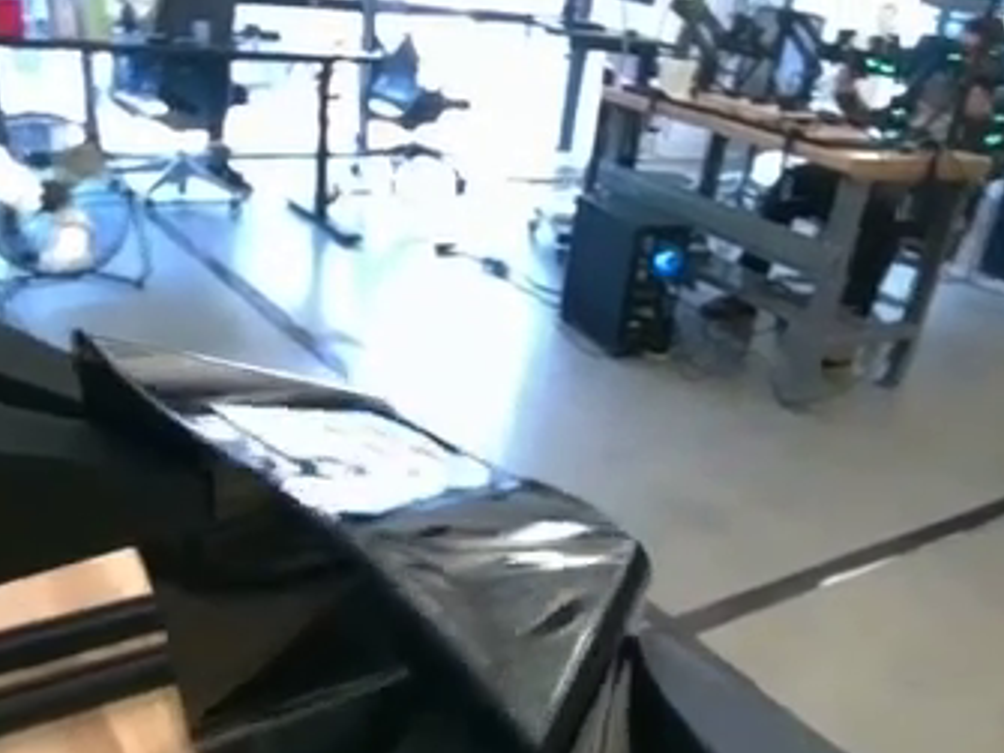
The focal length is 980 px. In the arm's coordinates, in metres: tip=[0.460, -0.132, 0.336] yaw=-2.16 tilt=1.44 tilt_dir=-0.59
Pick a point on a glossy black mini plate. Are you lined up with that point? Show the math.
Glossy black mini plate: at (460, 559)
Spot straight below the gripper: (604, 686)
Offset right in the picture ~ -0.017 m
Offset up in the picture ~ 0.006 m
Picture right, in the arm's axes = (cos(yaw), sin(yaw)) = (cos(-2.16), sin(-2.16)) = (-0.556, -0.831)
Picture up, in the arm's axes = (-sin(yaw), cos(yaw)) = (0.831, -0.556)
Move = offset right * picture right + offset up * picture up = -0.017 * (-0.556, -0.831) + 0.006 * (0.831, -0.556) = (0.014, 0.011) m
New position = tip + move = (0.460, -0.132) + (0.014, 0.011) = (0.474, -0.121) m
Length of the move = sqrt(0.014**2 + 0.011**2) = 0.018 m
Lined up (within 0.02 m)? 0.018 < 0.02, so yes
